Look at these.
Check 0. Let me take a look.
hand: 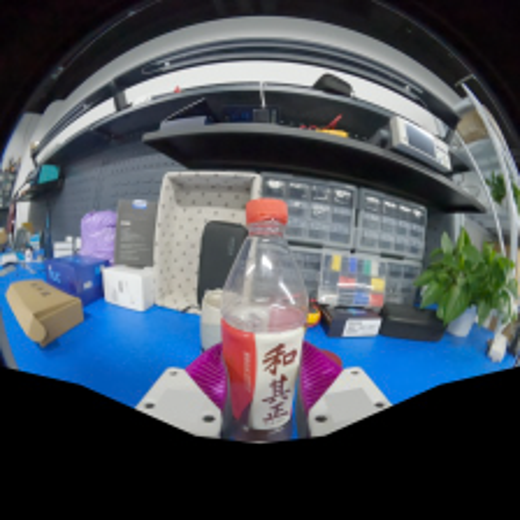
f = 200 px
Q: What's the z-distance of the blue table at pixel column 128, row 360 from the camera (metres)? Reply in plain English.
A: 0.239 metres, roughly.
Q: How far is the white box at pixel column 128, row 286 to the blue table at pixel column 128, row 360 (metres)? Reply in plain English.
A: ~0.236 metres
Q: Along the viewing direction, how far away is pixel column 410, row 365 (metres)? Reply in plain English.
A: Depth: 0.279 metres.
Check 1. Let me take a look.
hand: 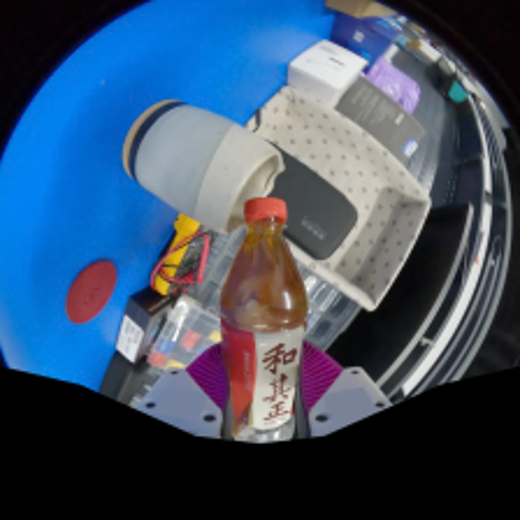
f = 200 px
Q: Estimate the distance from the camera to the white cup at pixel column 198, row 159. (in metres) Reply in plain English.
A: Roughly 0.101 metres.
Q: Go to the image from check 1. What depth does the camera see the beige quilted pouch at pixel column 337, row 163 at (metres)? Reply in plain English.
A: Looks like 0.344 metres.
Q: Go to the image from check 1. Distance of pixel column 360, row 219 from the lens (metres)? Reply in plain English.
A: 0.356 metres, roughly.
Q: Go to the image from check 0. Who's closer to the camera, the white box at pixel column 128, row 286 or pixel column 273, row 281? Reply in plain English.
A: Pixel column 273, row 281 is closer to the camera.
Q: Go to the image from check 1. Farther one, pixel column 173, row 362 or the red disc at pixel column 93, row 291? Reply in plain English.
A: Pixel column 173, row 362 is further away.
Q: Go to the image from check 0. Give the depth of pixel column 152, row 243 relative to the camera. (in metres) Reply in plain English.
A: It's about 0.520 metres away.
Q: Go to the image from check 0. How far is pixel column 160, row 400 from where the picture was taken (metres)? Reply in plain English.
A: I'd estimate 0.063 metres.
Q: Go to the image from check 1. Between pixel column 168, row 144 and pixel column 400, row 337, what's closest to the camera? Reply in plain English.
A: Pixel column 168, row 144, it seems.
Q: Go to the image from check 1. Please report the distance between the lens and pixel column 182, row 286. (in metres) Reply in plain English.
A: Roughly 0.353 metres.
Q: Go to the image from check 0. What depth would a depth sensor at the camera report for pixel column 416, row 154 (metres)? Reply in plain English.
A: Close to 0.329 metres.
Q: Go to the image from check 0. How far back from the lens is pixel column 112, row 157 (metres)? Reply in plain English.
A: 0.696 metres or so.
